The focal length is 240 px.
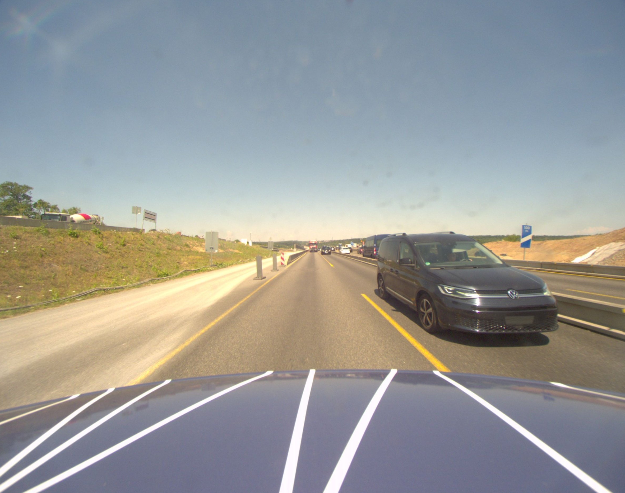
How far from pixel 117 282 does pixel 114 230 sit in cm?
967

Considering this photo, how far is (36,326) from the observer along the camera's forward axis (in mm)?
5835

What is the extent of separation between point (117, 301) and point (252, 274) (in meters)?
8.00

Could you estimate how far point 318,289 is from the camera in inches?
375

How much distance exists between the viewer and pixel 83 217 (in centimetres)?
3870

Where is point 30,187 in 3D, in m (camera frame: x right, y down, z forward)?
(-78.65, -16.42, 67.84)

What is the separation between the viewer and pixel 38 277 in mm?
11008

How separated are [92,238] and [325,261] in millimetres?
19673

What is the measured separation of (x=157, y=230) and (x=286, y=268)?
16713mm

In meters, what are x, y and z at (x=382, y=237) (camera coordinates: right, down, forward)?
(5.63, -0.75, 19.31)

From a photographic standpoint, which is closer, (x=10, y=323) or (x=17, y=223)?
(x=10, y=323)

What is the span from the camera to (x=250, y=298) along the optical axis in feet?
27.1

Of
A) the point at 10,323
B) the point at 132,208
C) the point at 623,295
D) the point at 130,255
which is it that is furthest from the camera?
the point at 132,208

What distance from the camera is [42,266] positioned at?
469 inches

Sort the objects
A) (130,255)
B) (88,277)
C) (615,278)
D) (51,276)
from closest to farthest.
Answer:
(615,278) < (51,276) < (88,277) < (130,255)

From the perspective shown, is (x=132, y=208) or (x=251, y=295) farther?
(x=132, y=208)

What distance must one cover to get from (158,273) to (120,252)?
3.55 metres

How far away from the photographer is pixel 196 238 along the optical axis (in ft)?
119

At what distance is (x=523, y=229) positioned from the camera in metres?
15.3

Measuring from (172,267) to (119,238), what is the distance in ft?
15.0

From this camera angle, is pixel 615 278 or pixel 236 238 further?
pixel 236 238

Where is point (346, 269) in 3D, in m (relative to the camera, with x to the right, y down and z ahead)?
(2.48, 1.64, 17.41)

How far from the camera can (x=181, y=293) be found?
9745mm
